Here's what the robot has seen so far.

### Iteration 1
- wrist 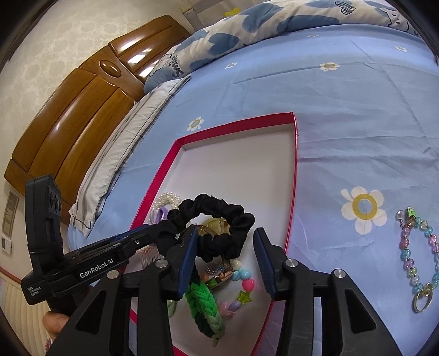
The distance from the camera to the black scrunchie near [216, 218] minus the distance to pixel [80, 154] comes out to -48.9 cm.
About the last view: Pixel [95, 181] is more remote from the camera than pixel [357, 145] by 29.5 cm.
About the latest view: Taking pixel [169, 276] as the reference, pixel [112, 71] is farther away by 62.3 cm.

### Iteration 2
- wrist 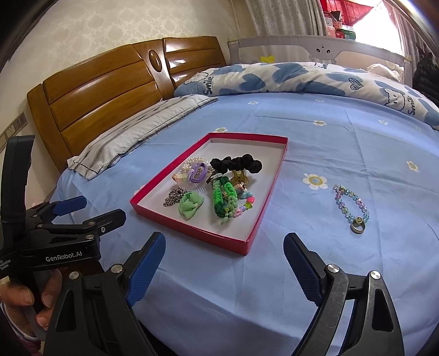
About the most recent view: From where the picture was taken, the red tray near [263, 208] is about 20.8 cm away.
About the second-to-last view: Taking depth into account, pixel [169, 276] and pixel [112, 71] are 119.8 cm apart.
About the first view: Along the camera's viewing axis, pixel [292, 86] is 24.8 cm out.
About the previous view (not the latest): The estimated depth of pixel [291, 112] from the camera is 18.4 cm.
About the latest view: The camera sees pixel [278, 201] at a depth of 24.9 cm.
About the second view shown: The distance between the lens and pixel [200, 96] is 82.7 cm.
